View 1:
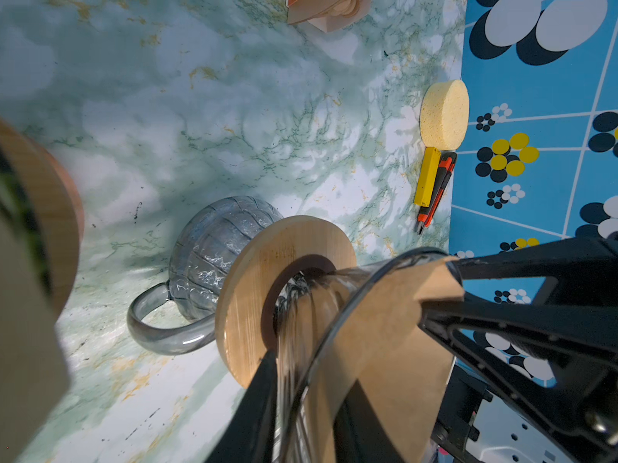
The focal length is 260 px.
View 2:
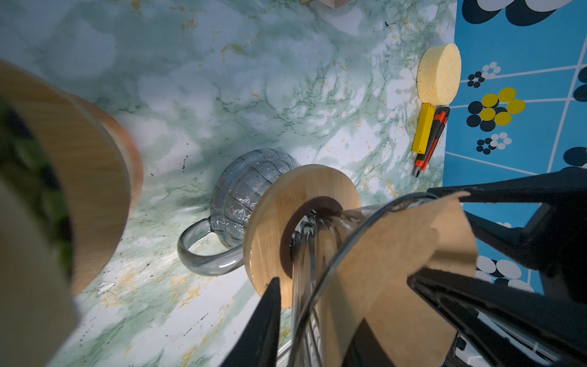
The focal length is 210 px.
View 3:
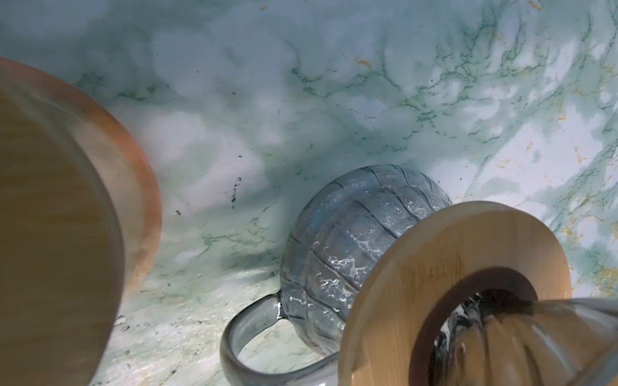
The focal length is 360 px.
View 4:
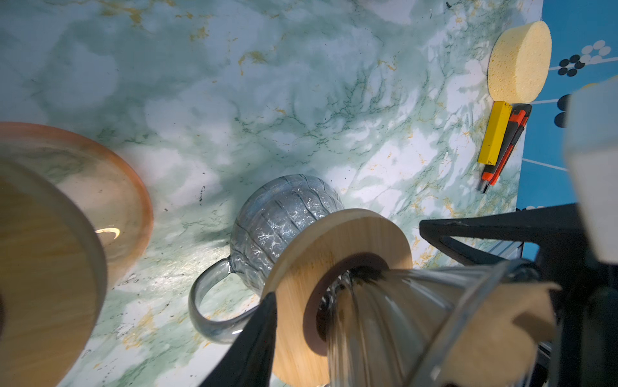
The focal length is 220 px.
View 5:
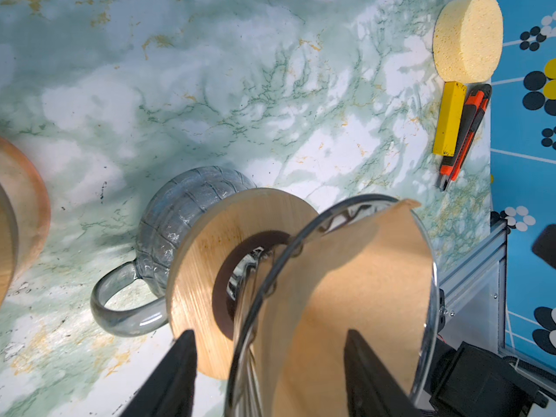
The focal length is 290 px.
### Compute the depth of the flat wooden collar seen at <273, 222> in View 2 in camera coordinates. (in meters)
0.13 meters

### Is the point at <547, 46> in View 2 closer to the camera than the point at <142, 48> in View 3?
no

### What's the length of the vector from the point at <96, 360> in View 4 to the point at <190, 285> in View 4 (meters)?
0.08 meters

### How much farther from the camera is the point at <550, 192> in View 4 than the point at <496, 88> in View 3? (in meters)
0.23 meters

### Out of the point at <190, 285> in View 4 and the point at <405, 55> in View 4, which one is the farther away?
the point at <405, 55> in View 4

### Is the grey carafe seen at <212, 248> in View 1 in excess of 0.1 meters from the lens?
yes

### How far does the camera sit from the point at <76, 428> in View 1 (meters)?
0.19 meters

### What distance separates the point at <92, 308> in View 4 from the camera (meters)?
0.07 meters

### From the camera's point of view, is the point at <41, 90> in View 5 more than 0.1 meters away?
yes

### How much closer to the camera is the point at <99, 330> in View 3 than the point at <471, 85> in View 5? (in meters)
0.32 meters

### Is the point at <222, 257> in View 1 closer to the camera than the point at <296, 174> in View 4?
yes

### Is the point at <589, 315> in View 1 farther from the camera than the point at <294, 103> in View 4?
no

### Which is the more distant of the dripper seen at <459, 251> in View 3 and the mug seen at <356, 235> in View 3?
the mug

